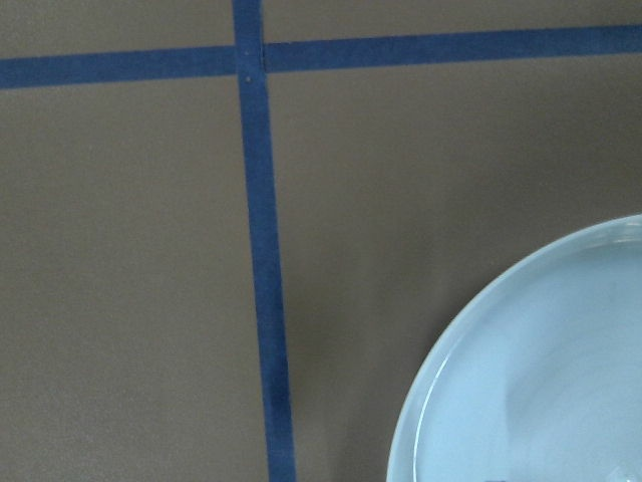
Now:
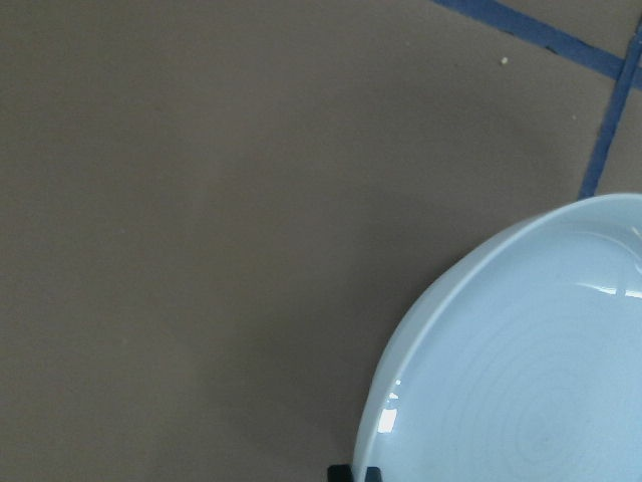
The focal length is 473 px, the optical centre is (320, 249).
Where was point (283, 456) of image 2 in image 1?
out of view
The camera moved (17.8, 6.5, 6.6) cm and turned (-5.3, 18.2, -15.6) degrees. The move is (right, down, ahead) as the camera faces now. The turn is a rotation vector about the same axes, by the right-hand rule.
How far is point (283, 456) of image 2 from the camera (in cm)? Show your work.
In image 1: out of view, so can't triangulate
Estimated depth ≈ 20.6 cm
